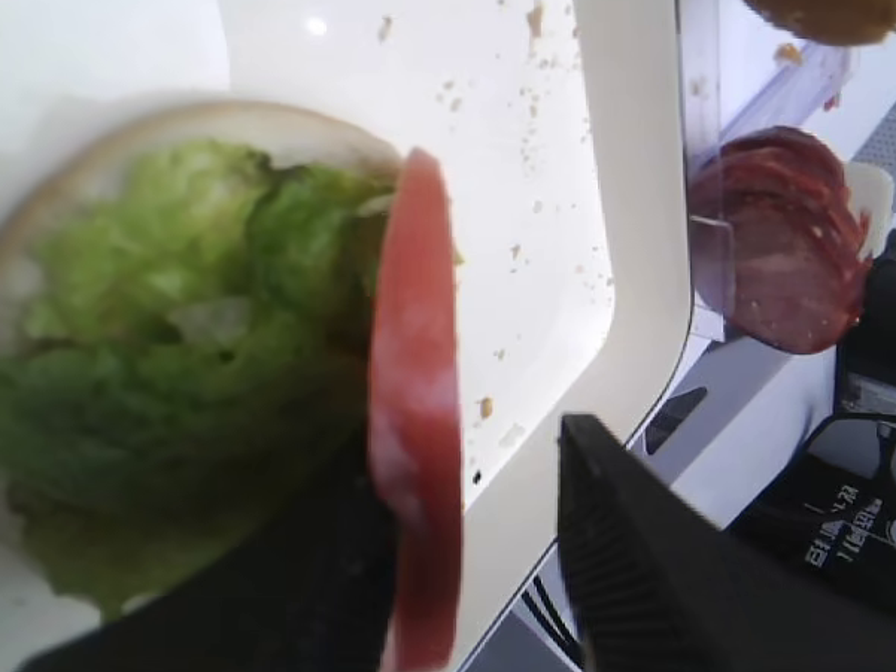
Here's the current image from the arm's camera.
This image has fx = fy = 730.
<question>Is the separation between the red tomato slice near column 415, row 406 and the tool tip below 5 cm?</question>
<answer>Yes</answer>
